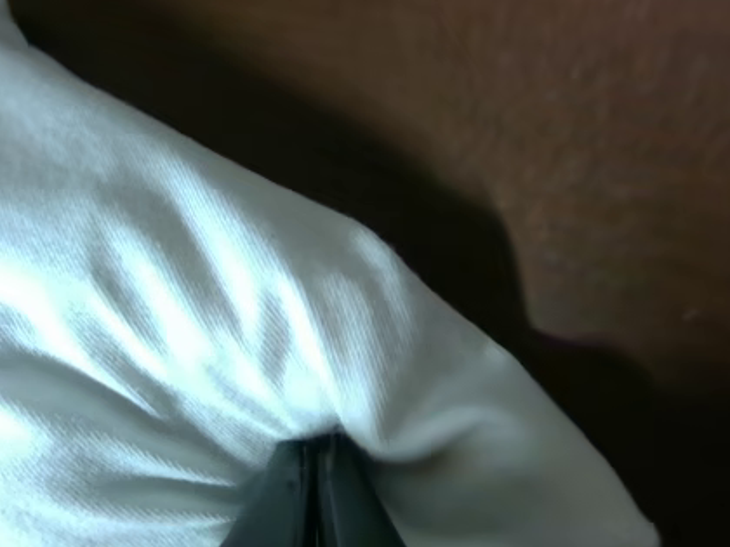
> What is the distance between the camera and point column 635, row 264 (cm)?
I'd estimate 8.1 cm.
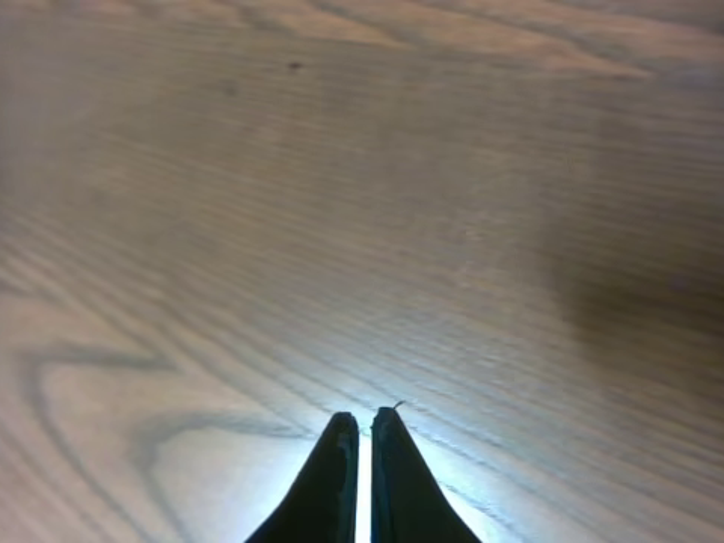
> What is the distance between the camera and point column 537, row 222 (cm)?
I'd estimate 18.8 cm.
